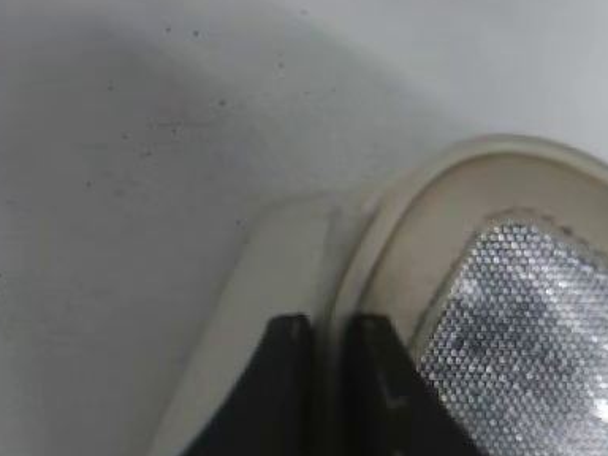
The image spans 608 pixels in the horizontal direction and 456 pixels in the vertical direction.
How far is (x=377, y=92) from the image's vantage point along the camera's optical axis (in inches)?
10.75

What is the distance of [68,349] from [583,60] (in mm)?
208

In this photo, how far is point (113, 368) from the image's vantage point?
258mm

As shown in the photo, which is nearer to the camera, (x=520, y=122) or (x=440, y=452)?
(x=440, y=452)

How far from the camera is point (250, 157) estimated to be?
0.266m

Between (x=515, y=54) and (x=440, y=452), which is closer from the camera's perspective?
(x=440, y=452)

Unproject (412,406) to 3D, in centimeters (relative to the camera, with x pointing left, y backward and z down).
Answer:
(-1.3, -9.2, 2.1)

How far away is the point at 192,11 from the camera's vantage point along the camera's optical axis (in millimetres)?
262

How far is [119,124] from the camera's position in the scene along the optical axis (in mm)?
258

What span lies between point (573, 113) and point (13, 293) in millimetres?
205

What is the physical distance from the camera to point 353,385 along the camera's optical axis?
10.3cm

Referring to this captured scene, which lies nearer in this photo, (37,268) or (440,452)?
(440,452)

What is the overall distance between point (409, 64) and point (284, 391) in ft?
0.657

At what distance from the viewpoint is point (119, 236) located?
258mm

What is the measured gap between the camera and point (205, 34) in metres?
0.263

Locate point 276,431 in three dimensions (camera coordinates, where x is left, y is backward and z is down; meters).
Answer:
(0.003, -0.087, 0.022)

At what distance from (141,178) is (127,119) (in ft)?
0.066

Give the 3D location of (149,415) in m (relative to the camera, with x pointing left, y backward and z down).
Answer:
(0.050, -0.260, 0.061)

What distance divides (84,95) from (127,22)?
0.093 ft

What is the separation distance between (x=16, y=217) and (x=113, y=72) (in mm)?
57

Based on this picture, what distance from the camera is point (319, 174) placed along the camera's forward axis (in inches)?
10.61
